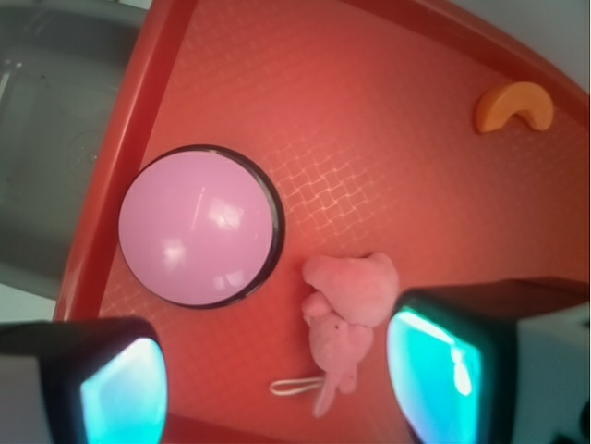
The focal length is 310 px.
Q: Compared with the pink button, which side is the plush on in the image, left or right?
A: right
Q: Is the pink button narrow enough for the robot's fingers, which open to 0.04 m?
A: no
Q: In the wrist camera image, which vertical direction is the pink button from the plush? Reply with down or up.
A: up
